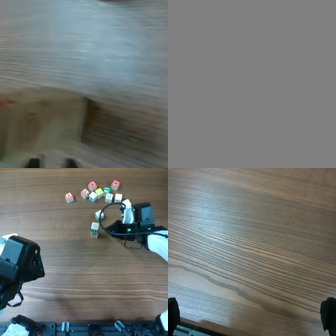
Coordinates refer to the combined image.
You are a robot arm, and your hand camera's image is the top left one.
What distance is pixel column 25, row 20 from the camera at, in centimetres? About 20 cm.
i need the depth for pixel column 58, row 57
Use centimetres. Looks like 18 cm.
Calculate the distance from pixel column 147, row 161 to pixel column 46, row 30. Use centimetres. About 11 cm, straight-line.
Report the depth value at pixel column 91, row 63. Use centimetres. It's about 16 cm away.
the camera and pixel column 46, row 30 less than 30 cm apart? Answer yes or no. Yes
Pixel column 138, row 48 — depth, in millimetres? About 144 mm from the camera.
